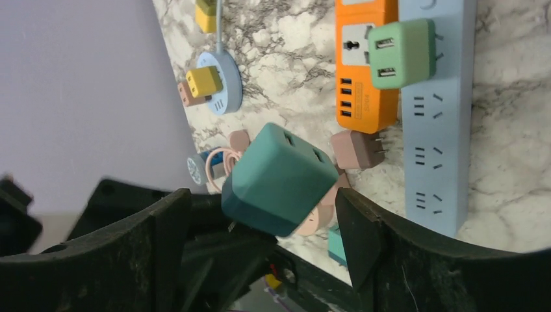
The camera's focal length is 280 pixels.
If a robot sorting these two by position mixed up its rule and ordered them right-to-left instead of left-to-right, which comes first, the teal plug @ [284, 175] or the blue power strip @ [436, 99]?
the blue power strip

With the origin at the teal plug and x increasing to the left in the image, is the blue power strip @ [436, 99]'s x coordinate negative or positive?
negative

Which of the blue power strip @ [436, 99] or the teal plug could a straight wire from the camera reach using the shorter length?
the teal plug

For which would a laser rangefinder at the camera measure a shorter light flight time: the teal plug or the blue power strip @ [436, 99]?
the teal plug

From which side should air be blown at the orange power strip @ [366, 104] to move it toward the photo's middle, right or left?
right

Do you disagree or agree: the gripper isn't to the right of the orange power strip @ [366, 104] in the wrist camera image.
agree

